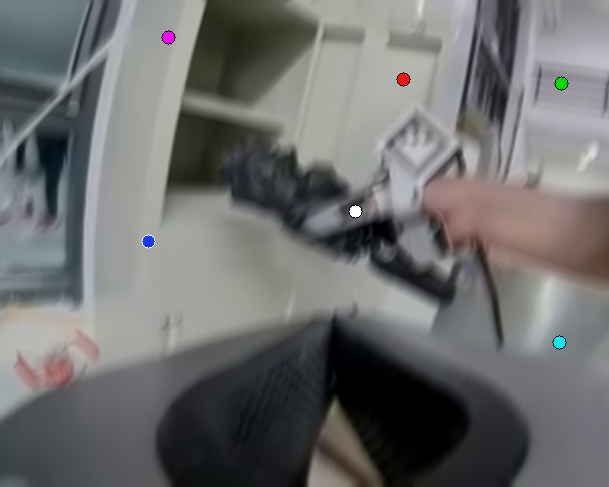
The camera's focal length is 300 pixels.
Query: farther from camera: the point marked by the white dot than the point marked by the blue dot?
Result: No
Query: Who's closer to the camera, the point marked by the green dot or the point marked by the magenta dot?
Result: point marked by the magenta dot
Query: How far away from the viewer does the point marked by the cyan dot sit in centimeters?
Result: 291.2
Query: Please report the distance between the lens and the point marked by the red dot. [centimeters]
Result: 47.9
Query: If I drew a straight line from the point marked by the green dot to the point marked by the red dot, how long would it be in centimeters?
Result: 712.0
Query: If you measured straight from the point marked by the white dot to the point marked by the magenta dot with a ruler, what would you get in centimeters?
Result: 37.5
